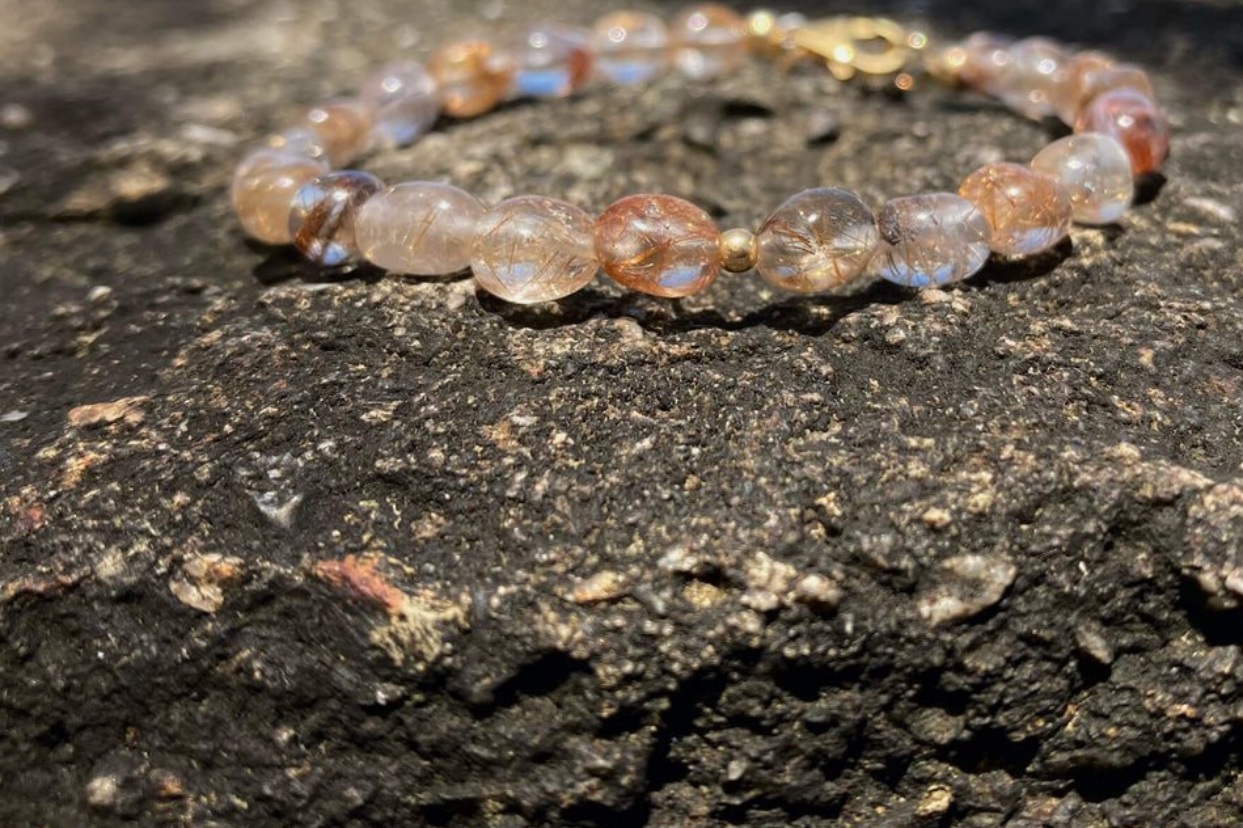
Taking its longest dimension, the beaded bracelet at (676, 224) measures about 6 centimeters.
